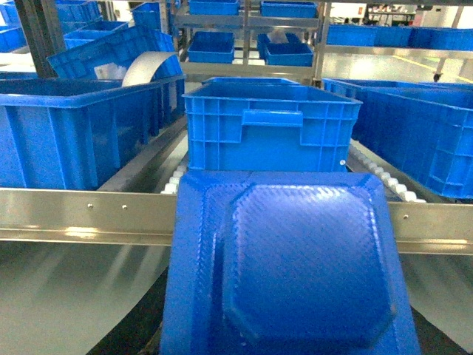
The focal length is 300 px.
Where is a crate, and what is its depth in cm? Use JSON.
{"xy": [270, 127], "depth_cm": 52.7}
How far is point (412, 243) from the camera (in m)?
0.539
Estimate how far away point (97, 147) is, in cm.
52.4
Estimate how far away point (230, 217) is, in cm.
6.8
